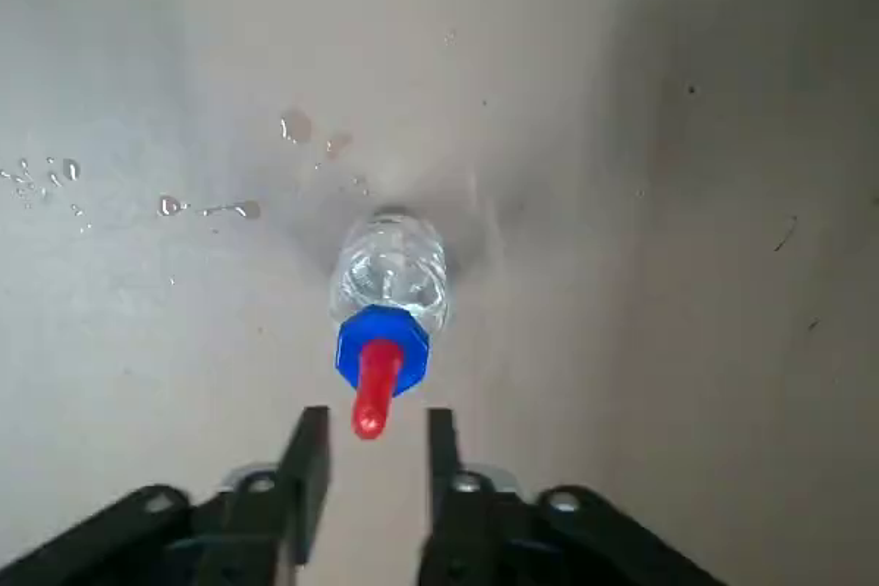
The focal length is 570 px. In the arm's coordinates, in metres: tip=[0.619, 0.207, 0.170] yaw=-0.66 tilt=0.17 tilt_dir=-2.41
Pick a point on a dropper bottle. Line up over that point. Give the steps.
Dropper bottle: at (388, 285)
Spot straight below the gripper: (388, 373)
Offset right in the image ≈ -0.004 m
Offset up in the image ≈ 0.011 m
Image right, in the arm's axes = (cos(yaw), sin(yaw)) = (cos(-0.66), sin(-0.66)) = (0.790, -0.613)
Image up, in the arm's axes = (-sin(yaw), cos(yaw)) = (0.613, 0.790)
Move = offset right × image right + offset up × image up = -0.004 × (0.790, -0.613) + 0.011 × (0.613, 0.790) = (0.004, 0.011) m
New position = tip + move = (0.619, 0.207) + (0.004, 0.011) = (0.623, 0.218) m
Distance to move = √(0.004² + 0.011²) = 0.012 m
Already lined up (within 0.02 m)? 0.012 < 0.02, so yes
